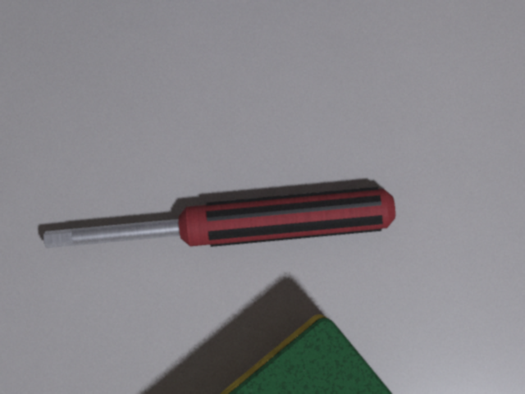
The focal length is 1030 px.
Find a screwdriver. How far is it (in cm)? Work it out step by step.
Location: (253, 220)
Edges: (43, 240), (394, 207)
Apparent size = √((394 - 43)² + (240 - 207)²) = 353 px
Real size ≈ 12.1 cm
Distance from the camera = focal length × real size / apparent size = 1030 × 12.1 / 353 = 35.3 cm
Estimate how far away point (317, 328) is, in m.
0.324
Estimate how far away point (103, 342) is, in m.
0.361
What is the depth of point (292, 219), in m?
0.350
